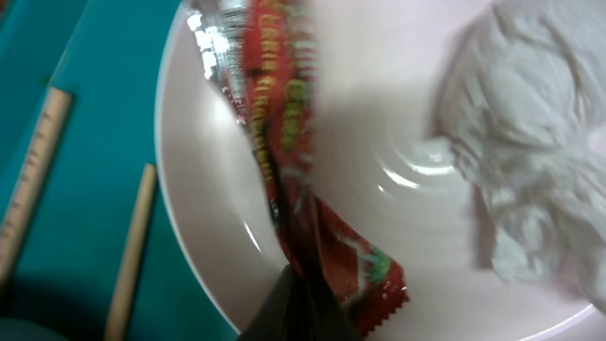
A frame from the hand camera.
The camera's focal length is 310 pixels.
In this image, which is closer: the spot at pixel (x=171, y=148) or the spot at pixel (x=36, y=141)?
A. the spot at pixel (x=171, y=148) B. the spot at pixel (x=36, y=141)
A
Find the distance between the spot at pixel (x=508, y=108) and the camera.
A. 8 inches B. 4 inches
B
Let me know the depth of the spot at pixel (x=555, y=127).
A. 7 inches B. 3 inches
B
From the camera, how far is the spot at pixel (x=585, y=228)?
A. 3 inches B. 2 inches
A
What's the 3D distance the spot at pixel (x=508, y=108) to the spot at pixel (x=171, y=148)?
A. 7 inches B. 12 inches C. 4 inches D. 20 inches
C
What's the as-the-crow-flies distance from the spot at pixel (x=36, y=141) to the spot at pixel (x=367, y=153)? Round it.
5 inches
